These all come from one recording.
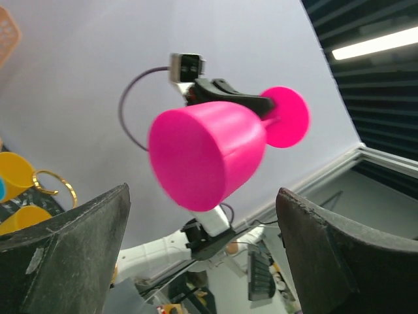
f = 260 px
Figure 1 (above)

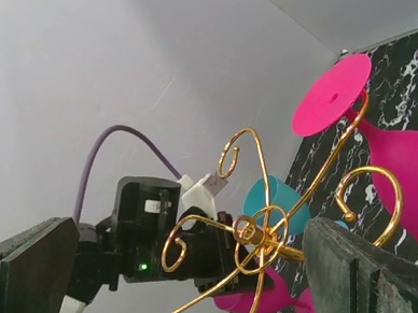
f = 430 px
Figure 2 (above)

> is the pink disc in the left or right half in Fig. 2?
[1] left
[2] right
[2]
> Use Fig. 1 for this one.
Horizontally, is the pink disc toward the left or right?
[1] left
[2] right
[2]
